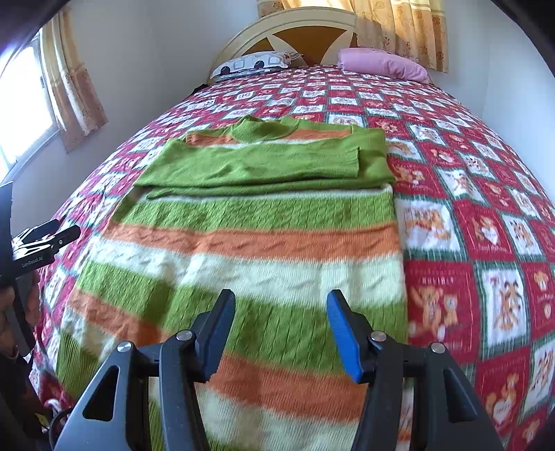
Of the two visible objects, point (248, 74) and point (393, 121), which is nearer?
point (393, 121)

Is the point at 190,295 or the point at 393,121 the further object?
the point at 393,121

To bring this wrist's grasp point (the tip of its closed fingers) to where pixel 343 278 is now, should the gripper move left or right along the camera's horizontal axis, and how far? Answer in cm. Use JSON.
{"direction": "right", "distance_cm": 4.7}

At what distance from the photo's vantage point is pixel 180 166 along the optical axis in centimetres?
32.3

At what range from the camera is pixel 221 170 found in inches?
10.93

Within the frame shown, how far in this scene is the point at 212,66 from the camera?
4.426 feet

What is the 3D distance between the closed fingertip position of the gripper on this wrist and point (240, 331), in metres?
0.04

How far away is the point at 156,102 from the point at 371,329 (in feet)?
7.34

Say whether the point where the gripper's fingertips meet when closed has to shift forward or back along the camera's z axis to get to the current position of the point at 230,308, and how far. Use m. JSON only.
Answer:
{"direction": "back", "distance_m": 0.023}

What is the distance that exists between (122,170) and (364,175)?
22.98 inches

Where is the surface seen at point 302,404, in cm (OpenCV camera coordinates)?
(1.5, 10.8, 10.8)

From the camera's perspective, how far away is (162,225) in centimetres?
24.7

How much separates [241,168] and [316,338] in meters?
0.22

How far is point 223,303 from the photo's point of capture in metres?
0.10

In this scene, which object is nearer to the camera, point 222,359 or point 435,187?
point 222,359

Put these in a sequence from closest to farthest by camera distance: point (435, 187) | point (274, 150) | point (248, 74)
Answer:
point (435, 187) → point (274, 150) → point (248, 74)

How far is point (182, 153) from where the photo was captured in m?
0.36

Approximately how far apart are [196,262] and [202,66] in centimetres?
207.0

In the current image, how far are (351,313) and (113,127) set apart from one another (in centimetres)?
189.4

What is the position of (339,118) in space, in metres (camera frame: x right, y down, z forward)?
(0.127, -0.254, 0.388)

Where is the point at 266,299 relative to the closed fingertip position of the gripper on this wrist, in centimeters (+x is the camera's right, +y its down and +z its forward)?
(-1.1, 0.9, 2.9)

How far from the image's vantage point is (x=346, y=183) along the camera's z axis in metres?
0.22

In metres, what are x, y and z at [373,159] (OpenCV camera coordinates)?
(0.121, -0.103, 0.243)

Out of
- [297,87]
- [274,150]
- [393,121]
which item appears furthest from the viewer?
[297,87]

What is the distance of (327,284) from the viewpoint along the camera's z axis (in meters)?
0.15

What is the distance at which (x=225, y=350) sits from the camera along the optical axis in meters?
0.14

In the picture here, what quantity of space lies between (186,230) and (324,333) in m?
0.19
